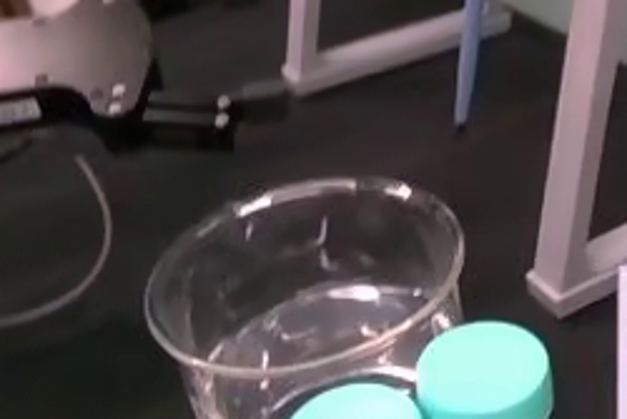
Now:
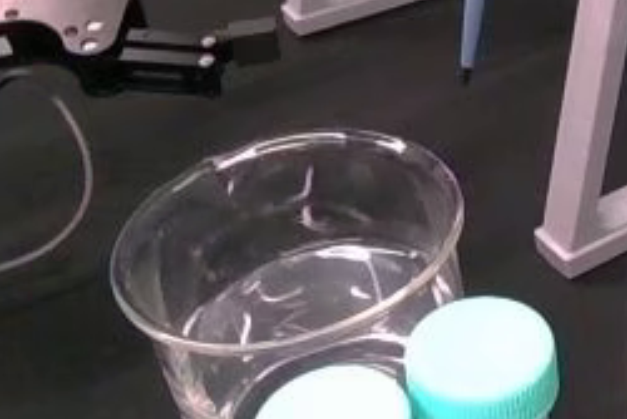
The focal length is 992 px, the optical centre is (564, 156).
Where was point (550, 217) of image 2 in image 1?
[541, 260]
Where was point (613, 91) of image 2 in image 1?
[598, 141]
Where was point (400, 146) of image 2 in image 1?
[405, 192]
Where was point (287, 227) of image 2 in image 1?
[303, 269]
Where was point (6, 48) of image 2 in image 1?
[35, 111]
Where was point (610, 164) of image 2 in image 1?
[596, 210]
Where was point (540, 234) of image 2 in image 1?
[531, 277]
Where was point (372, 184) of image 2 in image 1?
[379, 229]
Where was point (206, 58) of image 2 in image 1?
[222, 118]
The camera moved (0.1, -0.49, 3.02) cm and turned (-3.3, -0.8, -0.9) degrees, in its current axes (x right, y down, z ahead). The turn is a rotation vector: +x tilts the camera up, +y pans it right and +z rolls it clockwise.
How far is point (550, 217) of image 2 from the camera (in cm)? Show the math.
In image 1: (541, 260)
Lens distortion: small
Corrected for the turn = (541, 260) rotated by (3.3, 0.8, 0.9) degrees = (554, 202)
Disparity in y = 202 − 217 = -15 px
Pixels from centre = 202 − 156 = 46 px
Depth = (focal length × move down − pixels from centre × move ahead) / disparity = (992 × (-0.49) − 46 × 3.02) / (-15) = (-486.08 − 138.92) / (-15) = -625 / (-15) = 41.7 cm
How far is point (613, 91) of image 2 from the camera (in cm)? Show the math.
In image 1: (598, 141)
Lens distortion: small
Corrected for the turn = (598, 141) rotated by (3.3, 0.8, 0.9) degrees = (613, 84)
Disparity in y = 84 − 91 = -7 px, too small to triangulate
Depth by eye ≈ 38.3 cm
